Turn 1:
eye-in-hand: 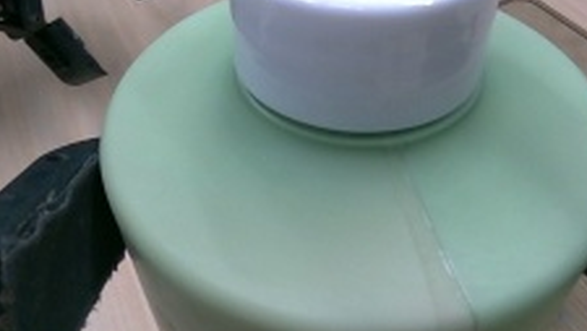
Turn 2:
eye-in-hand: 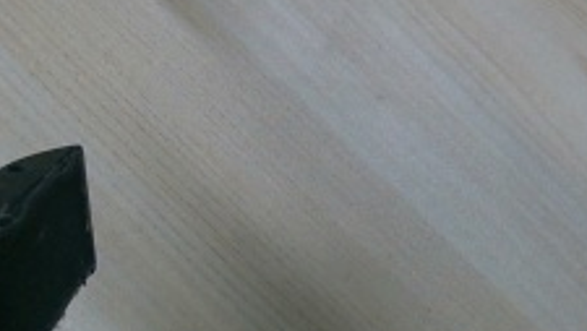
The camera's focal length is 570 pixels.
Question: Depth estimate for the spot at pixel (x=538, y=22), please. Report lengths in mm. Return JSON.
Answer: {"estimate_mm": 167}

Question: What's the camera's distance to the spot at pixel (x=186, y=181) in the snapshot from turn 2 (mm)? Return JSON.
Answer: {"estimate_mm": 145}

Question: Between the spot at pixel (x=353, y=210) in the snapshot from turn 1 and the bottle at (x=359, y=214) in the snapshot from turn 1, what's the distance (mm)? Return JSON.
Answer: {"estimate_mm": 1}

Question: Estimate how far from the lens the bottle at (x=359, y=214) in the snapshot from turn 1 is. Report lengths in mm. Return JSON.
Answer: {"estimate_mm": 64}

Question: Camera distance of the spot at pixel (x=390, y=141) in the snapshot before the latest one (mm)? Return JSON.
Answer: {"estimate_mm": 69}

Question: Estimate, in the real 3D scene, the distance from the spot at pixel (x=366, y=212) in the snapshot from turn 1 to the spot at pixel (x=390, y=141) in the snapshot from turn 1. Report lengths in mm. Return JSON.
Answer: {"estimate_mm": 10}

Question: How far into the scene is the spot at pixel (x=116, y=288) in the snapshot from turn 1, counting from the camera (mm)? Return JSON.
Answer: {"estimate_mm": 274}

